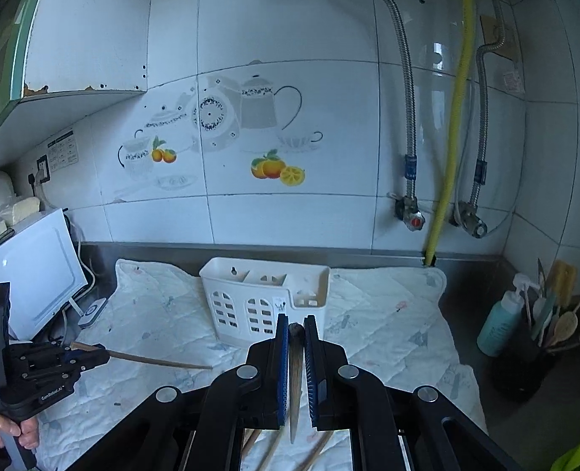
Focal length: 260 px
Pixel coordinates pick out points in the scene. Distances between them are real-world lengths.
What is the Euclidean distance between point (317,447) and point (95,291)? distance from point (317,447) to point (95,291) is roughly 69.7 centimeters
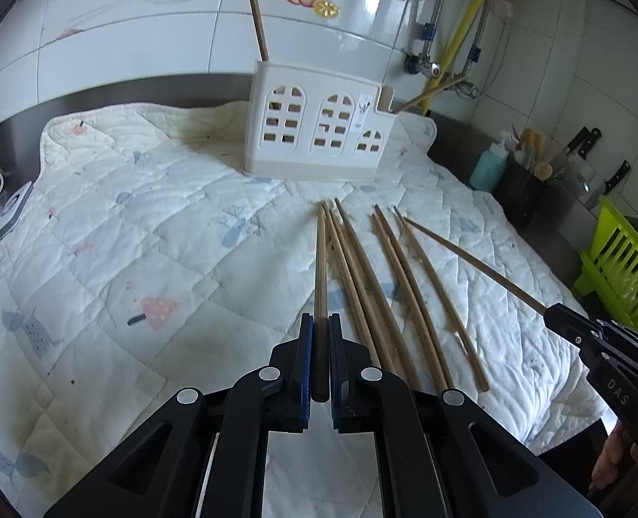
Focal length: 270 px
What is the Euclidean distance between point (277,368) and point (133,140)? distance from point (277,368) to point (133,140) is roughly 40.8 centimeters
